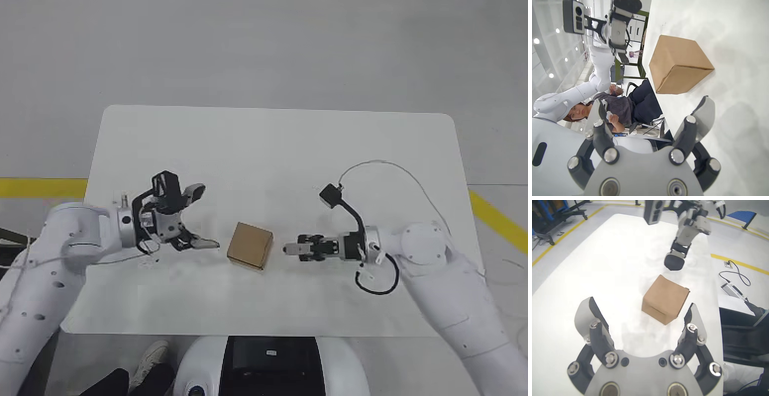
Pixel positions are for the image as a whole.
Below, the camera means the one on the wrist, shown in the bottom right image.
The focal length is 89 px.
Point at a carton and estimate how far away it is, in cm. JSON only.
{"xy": [665, 300], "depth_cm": 19.5}
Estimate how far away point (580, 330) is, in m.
0.08
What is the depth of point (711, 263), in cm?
38.7
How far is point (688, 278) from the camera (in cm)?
33.6
